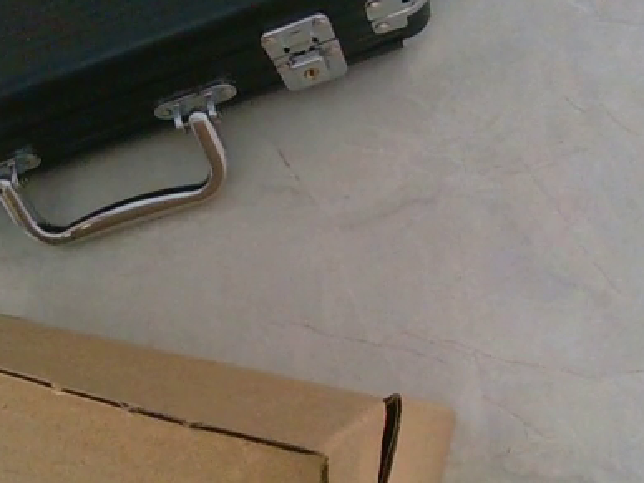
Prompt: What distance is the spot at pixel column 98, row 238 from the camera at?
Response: About 30.6 cm.

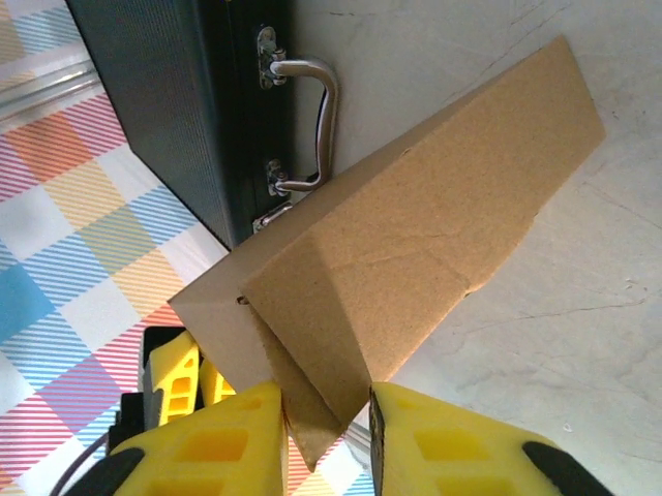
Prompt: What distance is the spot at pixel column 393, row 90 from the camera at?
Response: About 20.8 cm.

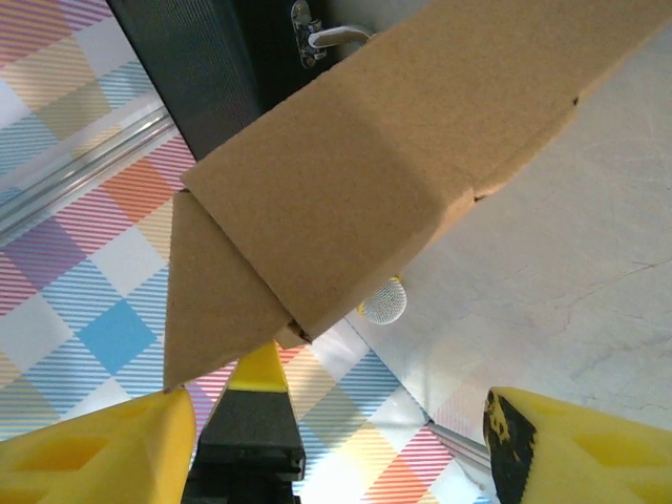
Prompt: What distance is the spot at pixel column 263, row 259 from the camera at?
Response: About 9.0 cm.

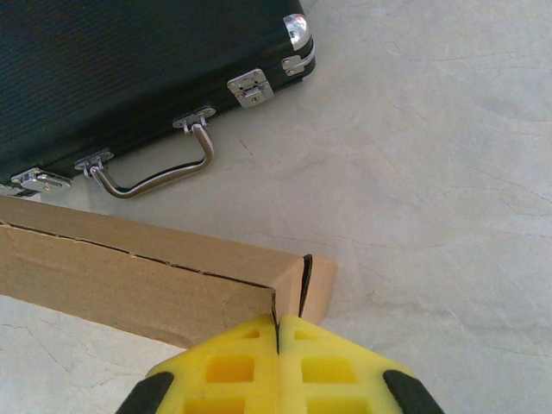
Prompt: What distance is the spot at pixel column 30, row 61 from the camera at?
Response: About 26.4 cm.

